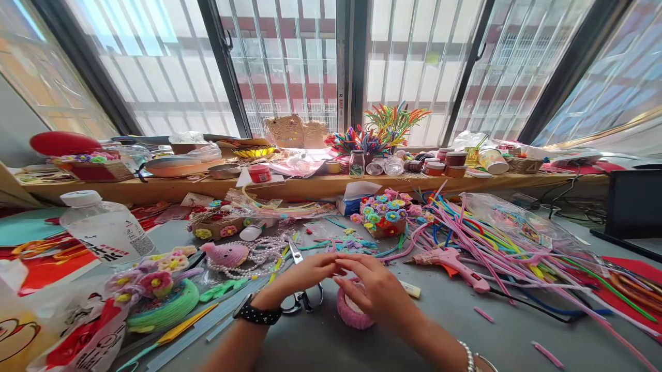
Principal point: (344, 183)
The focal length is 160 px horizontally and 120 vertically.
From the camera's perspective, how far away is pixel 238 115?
1.008 m

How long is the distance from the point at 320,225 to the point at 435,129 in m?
1.188

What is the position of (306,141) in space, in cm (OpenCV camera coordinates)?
(-25.8, -37.8, 109.9)

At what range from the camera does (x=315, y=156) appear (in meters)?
0.860

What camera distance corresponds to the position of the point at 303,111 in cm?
106.4

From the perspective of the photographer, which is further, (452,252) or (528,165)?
(528,165)

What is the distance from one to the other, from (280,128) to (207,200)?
2.436ft

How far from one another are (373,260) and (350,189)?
32.1 centimetres

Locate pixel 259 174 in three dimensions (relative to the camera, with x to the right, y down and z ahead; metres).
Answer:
(-0.257, -0.036, 0.493)

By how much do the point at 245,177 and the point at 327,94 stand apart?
885 millimetres

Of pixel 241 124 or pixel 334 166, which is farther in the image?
pixel 241 124

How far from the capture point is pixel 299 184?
0.545 meters

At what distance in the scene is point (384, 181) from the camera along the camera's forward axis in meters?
0.558

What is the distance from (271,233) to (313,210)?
146mm

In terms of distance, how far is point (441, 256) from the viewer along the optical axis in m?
0.356

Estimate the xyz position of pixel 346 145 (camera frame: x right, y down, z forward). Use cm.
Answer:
(0.4, -20.3, 64.9)

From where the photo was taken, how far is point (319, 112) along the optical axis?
107.5 cm

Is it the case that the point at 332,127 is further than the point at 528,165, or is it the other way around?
the point at 332,127

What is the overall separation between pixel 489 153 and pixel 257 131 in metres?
1.350

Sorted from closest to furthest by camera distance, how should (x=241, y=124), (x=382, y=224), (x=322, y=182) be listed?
(x=382, y=224) → (x=322, y=182) → (x=241, y=124)

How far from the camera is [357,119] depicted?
3.384 ft

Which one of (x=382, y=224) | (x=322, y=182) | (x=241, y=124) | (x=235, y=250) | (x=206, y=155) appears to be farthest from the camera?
(x=241, y=124)

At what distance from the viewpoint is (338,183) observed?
0.565m
